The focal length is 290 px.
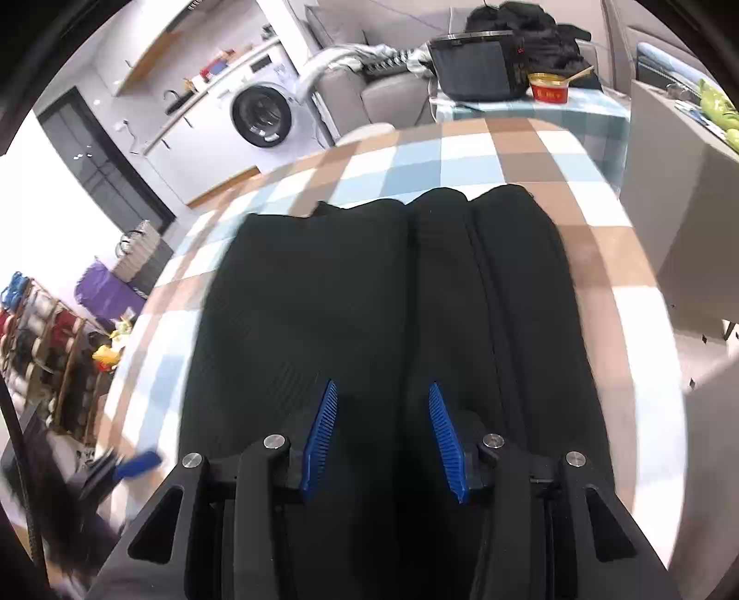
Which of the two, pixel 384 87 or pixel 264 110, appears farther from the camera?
pixel 264 110

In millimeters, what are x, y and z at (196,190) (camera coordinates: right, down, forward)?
(-1896, -1293, 2239)

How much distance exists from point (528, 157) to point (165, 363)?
0.504 m

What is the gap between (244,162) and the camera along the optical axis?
1.918m

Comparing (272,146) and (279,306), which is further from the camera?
(272,146)

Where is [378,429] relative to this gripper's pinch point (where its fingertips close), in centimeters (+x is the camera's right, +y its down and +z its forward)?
(-0.2, 1.9, 0.2)

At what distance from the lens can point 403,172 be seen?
1.018ft

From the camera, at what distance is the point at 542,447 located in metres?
0.107

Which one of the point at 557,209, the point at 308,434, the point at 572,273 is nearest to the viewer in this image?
the point at 308,434

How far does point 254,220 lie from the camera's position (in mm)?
279

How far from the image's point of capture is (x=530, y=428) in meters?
0.114

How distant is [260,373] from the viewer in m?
0.176

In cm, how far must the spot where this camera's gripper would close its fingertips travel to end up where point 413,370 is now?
2.5

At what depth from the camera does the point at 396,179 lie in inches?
12.02

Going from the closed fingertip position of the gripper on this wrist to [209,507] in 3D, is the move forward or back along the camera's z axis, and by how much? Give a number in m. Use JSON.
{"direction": "back", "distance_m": 0.077}

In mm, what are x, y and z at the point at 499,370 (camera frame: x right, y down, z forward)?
(60, 27, 132)

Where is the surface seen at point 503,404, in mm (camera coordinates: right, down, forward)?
(59, 42, 122)

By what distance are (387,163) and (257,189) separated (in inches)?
10.85

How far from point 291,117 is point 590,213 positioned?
1913 millimetres

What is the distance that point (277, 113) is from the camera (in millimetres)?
1473

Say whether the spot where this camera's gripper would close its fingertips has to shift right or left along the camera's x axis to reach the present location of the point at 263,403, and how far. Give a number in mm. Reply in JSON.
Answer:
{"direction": "left", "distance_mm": 75}

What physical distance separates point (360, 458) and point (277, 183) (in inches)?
18.48

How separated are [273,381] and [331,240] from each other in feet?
0.382

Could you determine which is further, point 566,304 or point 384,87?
point 384,87

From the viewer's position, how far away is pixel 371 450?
0.412ft

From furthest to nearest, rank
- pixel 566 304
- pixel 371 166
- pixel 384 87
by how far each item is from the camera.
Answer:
pixel 384 87 > pixel 371 166 > pixel 566 304

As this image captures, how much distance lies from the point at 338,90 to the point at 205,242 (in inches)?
51.36
